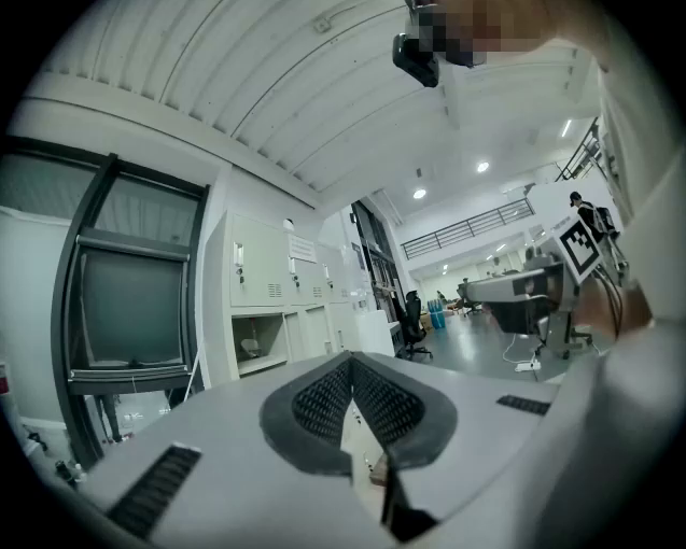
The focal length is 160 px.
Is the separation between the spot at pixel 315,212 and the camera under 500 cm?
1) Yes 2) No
1
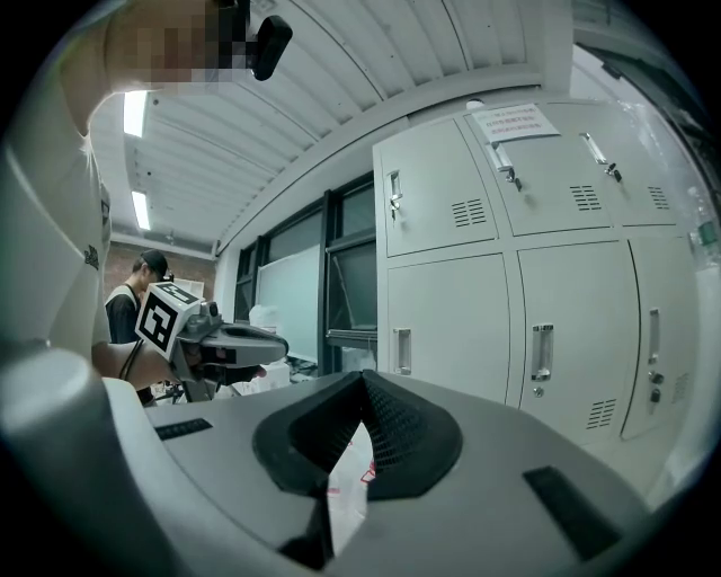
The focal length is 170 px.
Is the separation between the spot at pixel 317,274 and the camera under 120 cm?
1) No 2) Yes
1
